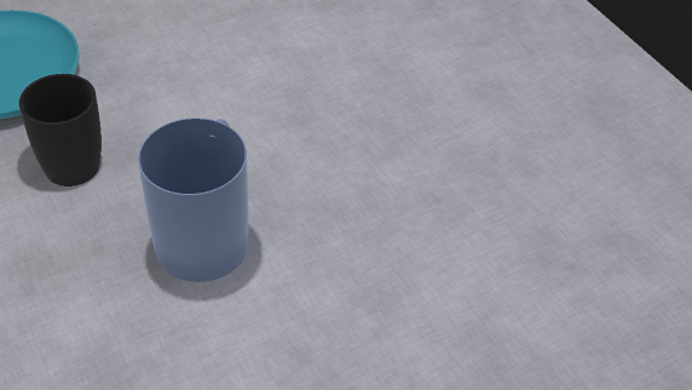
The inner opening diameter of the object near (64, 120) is 0.06 m.
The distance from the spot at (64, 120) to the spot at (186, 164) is 0.14 m.
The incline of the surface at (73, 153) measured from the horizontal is 87°.
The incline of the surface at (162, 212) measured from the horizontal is 89°.
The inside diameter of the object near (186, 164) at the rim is 0.08 m.
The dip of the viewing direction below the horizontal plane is 48°.
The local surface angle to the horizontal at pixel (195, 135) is 90°.
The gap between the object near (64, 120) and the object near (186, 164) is 0.07 m.
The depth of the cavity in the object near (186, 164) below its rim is 0.10 m.
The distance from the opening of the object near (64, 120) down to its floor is 0.08 m.
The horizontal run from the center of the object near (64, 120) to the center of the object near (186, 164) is 0.14 m.
